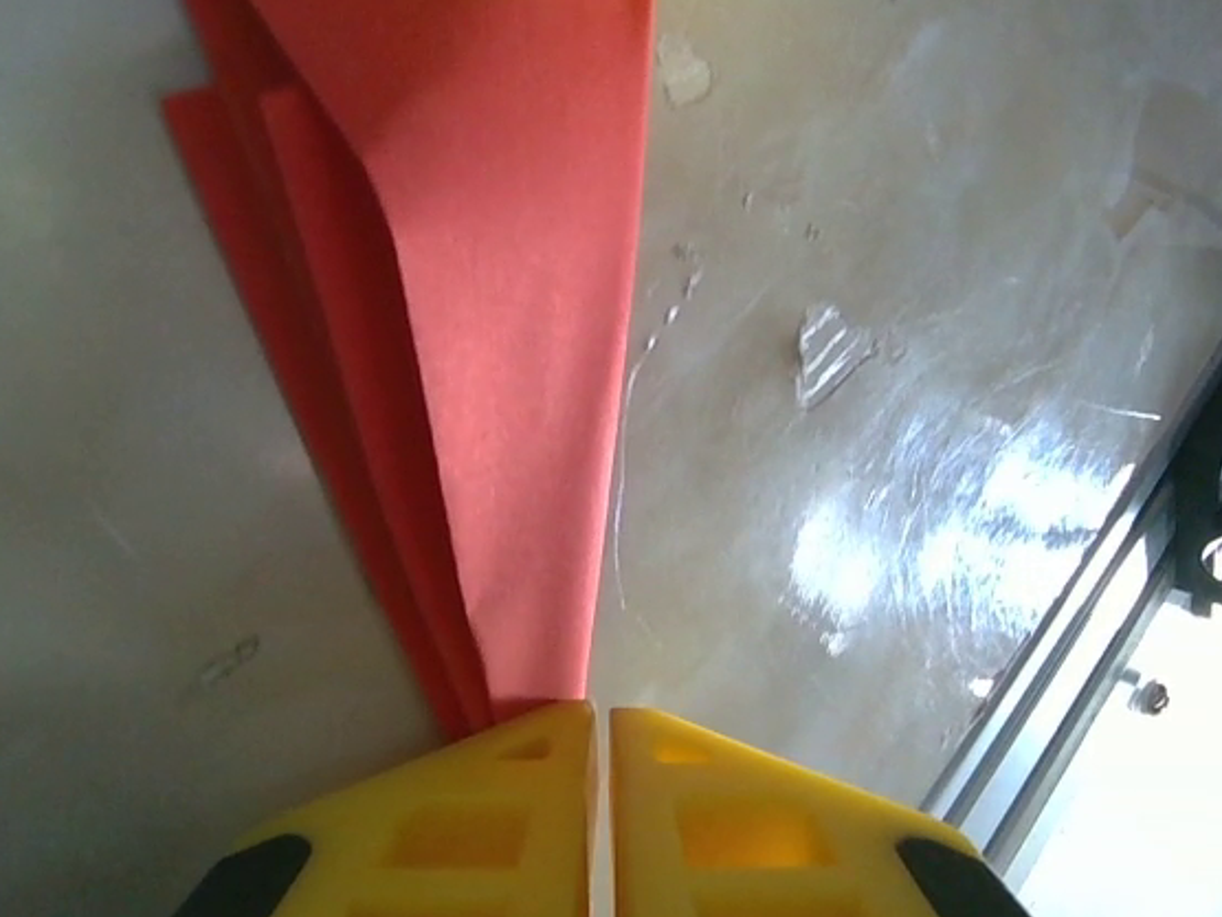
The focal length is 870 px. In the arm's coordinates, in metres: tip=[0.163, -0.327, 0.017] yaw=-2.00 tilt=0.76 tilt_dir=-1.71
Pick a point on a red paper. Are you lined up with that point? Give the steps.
Red paper: at (464, 36)
Spot straight below the gripper: (572, 729)
Gap right in the image ≈ -0.015 m
Gap up in the image ≈ 0.070 m
Image right, in the arm's axes = (cos(yaw), sin(yaw)) = (cos(-2.00), sin(-2.00)) = (-0.416, -0.909)
Image up, in the arm's axes = (-sin(yaw), cos(yaw)) = (0.909, -0.416)
Move = gap right * image right + gap up * image up = -0.015 * (-0.416, -0.909) + 0.070 * (0.909, -0.416) = (0.070, -0.015) m
New position = tip + move = (0.163, -0.327) + (0.070, -0.015) = (0.233, -0.342) m
Length of the move = sqrt(0.070^2 + (-0.015)^2) = 0.072 m
Lined up (within 0.02 m)? 0.072 >= 0.02, so no
